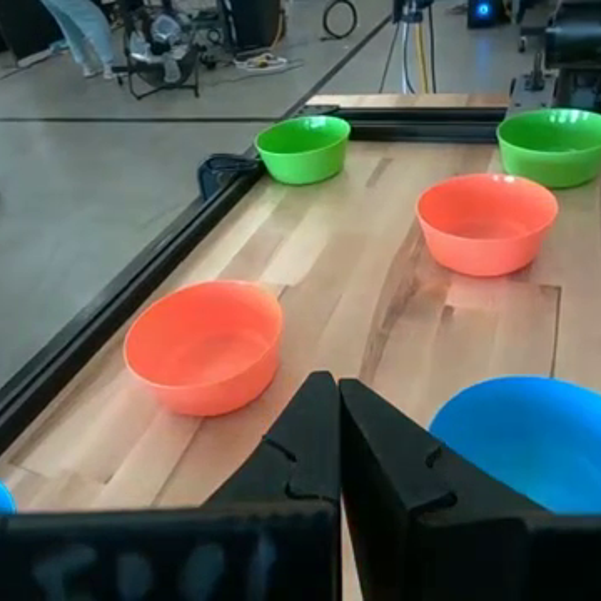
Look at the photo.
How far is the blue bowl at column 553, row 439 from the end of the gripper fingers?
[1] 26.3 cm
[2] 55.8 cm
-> [1]
